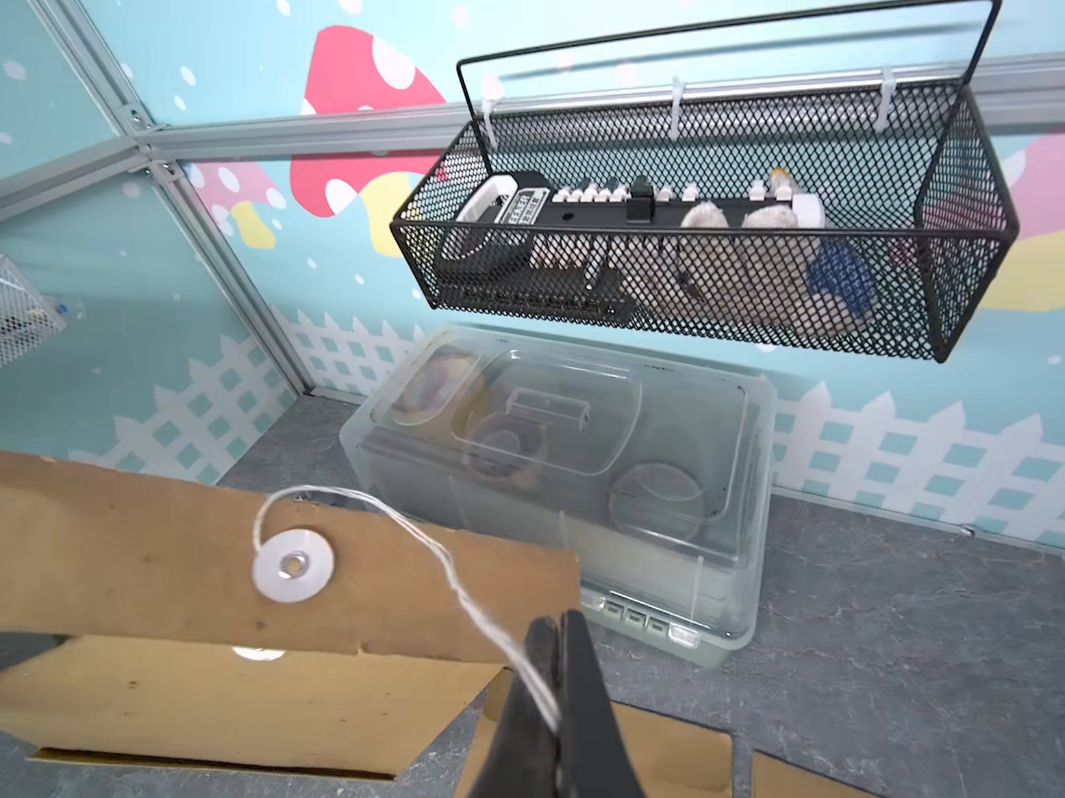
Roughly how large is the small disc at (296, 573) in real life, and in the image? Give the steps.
Real size ≈ 2.3 cm
Endpoints: (277, 534), (308, 597)
Size in pixels = √((308 - 277)² + (597 - 534)²) = 70 px
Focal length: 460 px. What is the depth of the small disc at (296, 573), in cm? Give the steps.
Distance from the camera = focal length × real size / size in pixels = 460 × 2.3 / 70 = 15.1 cm
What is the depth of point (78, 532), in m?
0.136
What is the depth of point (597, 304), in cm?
33.4
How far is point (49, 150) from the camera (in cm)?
54.0
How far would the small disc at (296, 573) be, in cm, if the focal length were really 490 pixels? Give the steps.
Distance from the camera = focal length × real size / size in pixels = 490 × 2.3 / 70 = 16.1 cm
